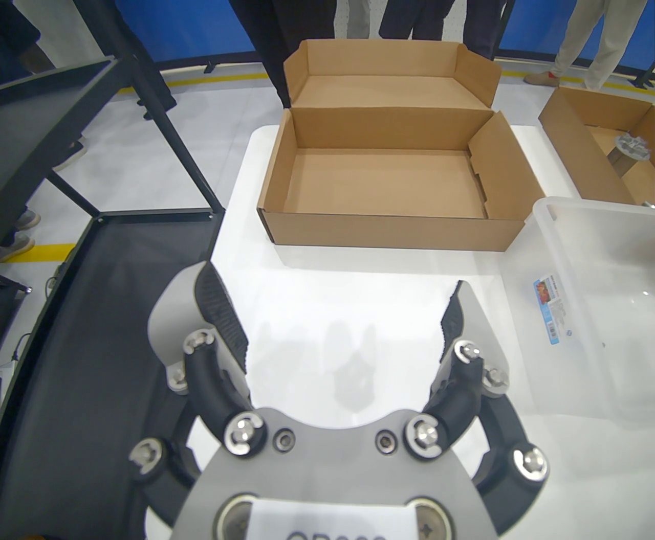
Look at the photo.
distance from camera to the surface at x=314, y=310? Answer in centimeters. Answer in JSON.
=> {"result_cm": 27.9}
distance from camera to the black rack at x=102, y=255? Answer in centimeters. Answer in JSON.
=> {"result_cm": 58.5}
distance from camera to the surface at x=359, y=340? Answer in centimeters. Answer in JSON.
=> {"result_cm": 26.1}
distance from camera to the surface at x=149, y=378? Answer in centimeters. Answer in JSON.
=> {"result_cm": 42.8}
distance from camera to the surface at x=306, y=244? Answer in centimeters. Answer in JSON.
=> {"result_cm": 31.4}
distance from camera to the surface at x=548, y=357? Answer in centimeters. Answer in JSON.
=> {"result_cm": 19.6}
